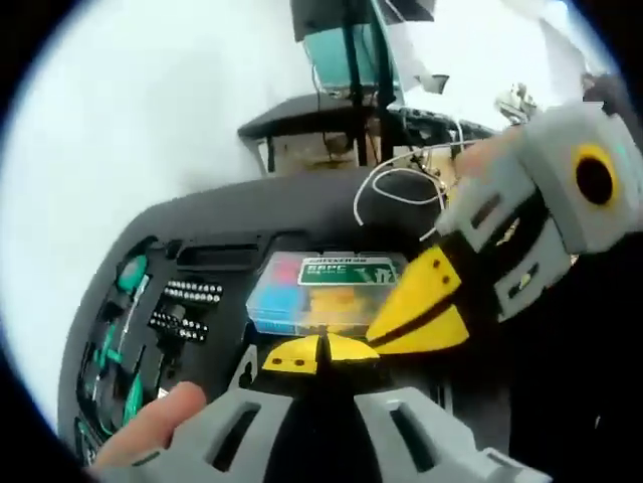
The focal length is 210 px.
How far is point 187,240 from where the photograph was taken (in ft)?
0.693

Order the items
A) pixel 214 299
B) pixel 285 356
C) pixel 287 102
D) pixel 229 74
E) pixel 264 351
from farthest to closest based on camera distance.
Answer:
pixel 287 102 → pixel 229 74 → pixel 214 299 → pixel 264 351 → pixel 285 356

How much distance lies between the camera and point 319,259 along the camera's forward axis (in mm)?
163

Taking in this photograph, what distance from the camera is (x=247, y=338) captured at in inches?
5.15

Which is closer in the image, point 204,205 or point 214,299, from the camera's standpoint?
point 214,299

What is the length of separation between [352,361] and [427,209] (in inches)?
7.86

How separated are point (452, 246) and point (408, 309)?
1.41 inches

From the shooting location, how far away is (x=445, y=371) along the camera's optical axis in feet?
0.311

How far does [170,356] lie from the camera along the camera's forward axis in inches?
4.63

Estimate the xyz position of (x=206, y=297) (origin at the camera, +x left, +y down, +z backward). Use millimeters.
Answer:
(104, 49, -159)

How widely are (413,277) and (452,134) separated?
10.74 inches

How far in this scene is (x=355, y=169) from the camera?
32.4 centimetres

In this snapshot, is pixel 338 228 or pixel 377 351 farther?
pixel 338 228

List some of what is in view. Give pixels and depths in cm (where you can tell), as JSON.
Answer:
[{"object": "dark desk", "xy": [311, 120], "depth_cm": 81.3}, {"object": "clear plastic parts box", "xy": [319, 291]}, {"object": "white cable", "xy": [398, 197]}, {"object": "open black toolbox", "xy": [200, 226], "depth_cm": 25.5}]

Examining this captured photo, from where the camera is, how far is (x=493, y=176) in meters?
0.078

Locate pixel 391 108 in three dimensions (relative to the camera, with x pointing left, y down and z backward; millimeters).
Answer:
(-104, -209, -276)

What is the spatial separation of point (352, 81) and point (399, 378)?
0.785m

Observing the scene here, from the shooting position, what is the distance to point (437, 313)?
0.277 feet
